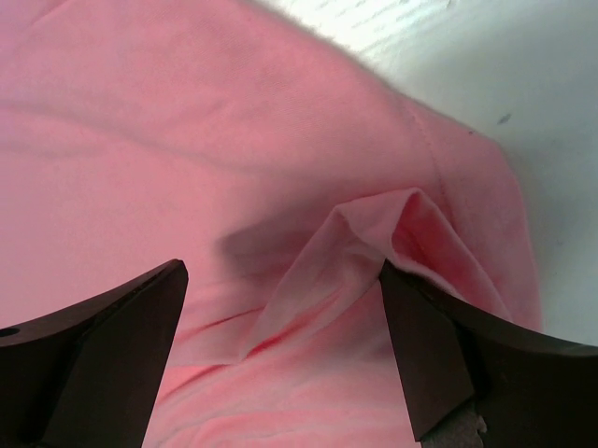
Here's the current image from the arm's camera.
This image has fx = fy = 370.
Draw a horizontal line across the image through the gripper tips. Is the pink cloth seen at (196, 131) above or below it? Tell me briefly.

The pink cloth seen at (196, 131) appears above the gripper tips in the image.

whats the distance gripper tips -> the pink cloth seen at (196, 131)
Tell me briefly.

approx 6.6 cm

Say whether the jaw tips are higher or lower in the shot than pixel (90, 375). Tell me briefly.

In the shot, the jaw tips appear higher than pixel (90, 375).

